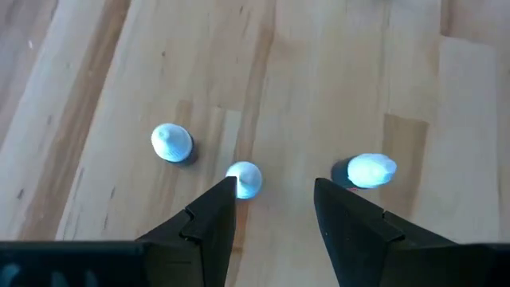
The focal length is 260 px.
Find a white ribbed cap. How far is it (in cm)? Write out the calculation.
Position in the image: (243, 170)
Opposite edges: (237, 163), (254, 195)
Span in the image = sqrt((254 - 237)**2 + (195 - 163)**2) = 36 px
Actual span ~ 2.1 cm
Distance from the camera = focal length * actual span / span in the image = 260 * 2.1 / 36 = 15.2 cm
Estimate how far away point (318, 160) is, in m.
0.17
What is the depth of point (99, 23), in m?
0.17
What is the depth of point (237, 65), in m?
0.17
